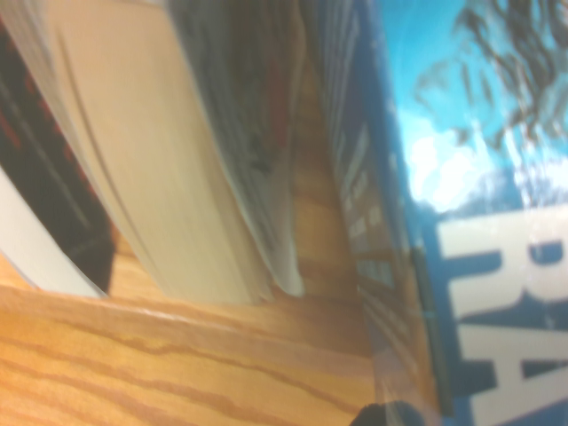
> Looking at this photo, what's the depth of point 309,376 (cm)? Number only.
51.9
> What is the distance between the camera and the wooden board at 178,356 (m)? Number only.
0.505
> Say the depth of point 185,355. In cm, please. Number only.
50.7
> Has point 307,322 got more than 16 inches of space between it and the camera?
no
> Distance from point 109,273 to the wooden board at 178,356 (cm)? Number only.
35.7
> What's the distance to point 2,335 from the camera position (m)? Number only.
0.483
